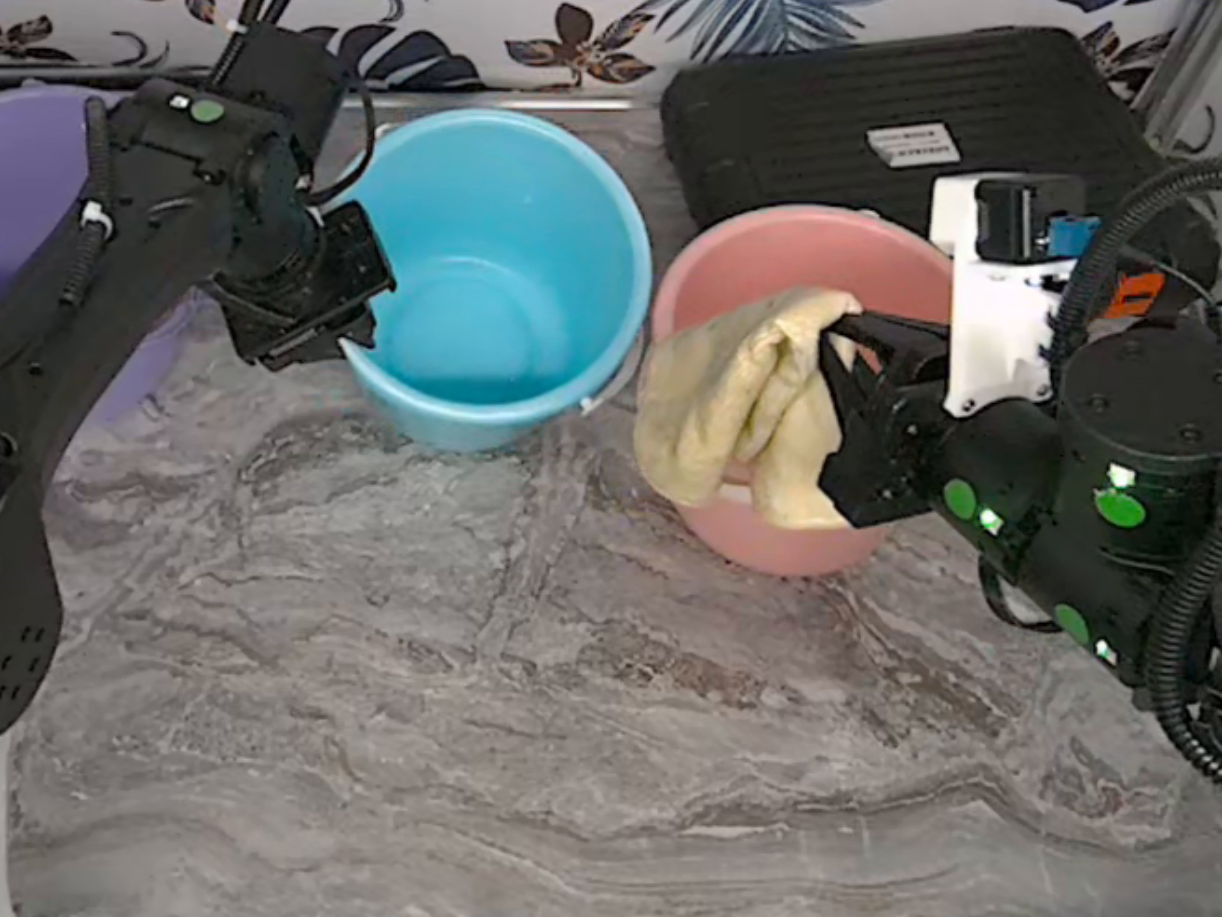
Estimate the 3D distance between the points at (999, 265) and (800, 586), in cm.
49.4
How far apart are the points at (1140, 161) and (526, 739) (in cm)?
67.3
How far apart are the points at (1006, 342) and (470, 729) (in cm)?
49.1
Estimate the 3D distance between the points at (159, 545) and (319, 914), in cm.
27.0
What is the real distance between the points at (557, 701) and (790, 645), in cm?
16.3
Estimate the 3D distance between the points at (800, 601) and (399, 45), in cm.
58.3
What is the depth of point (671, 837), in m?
0.853
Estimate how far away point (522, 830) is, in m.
0.854
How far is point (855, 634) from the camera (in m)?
0.935
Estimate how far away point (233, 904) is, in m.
0.828
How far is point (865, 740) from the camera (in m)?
0.889
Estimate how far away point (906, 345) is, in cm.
56.2
